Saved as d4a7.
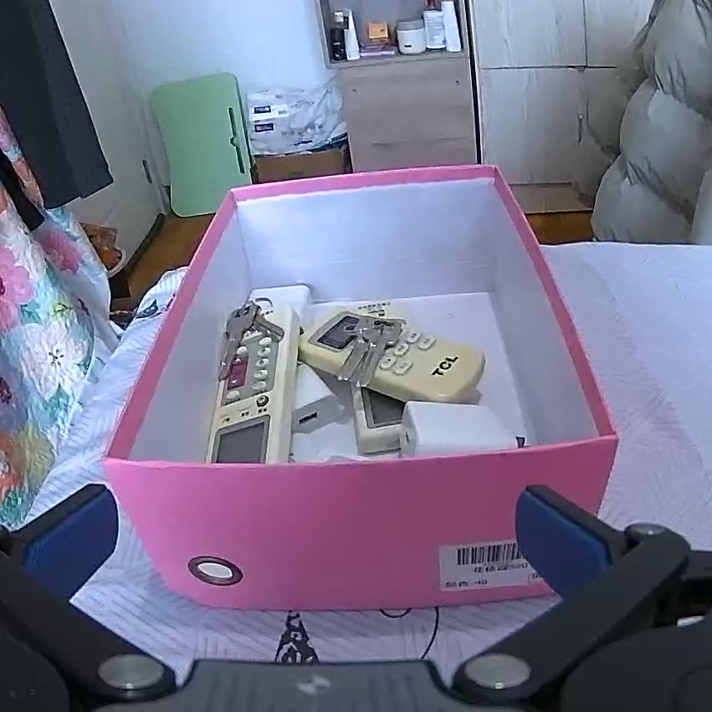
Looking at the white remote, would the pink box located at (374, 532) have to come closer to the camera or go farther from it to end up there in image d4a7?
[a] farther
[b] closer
a

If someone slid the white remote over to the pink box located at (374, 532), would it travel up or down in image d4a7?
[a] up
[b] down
b

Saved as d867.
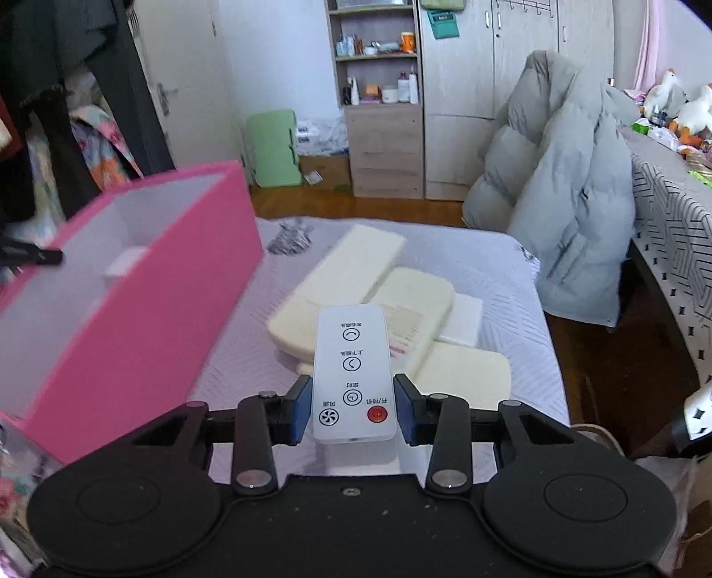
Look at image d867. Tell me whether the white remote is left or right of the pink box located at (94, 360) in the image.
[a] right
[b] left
a

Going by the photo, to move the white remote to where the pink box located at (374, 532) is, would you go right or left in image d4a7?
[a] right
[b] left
a

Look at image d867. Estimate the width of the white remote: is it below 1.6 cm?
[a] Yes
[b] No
b

